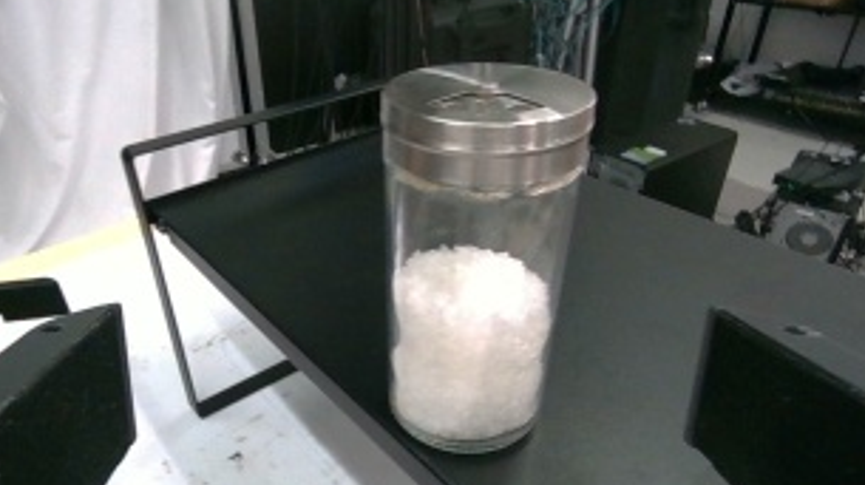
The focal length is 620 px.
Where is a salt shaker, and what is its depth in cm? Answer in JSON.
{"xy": [480, 259], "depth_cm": 14.4}
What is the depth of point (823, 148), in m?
2.363
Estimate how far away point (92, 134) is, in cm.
172.0
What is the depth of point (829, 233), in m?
1.318
